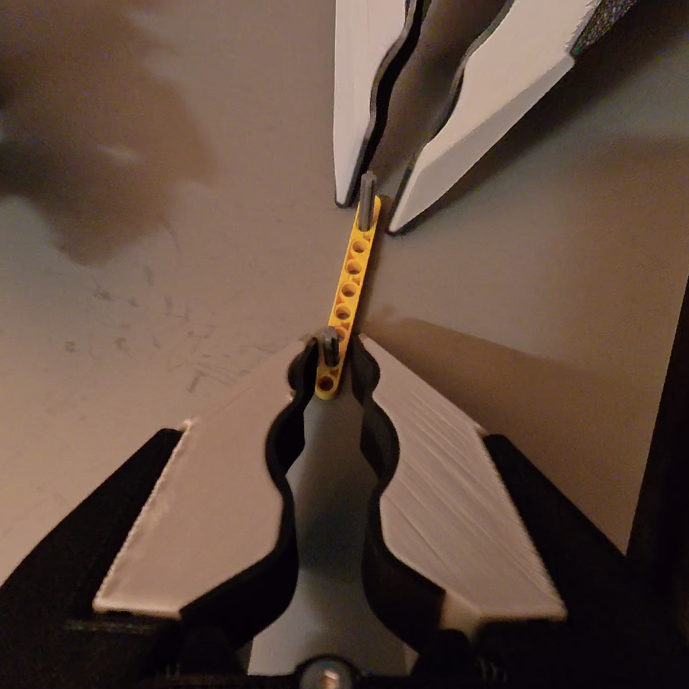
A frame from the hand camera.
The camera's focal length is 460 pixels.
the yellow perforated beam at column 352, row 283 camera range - 6.2 inches
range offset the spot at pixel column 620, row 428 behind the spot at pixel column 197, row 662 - 3.7 inches
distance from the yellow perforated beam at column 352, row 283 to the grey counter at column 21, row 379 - 4.5 inches
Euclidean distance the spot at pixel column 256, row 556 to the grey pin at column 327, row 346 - 3.4 inches
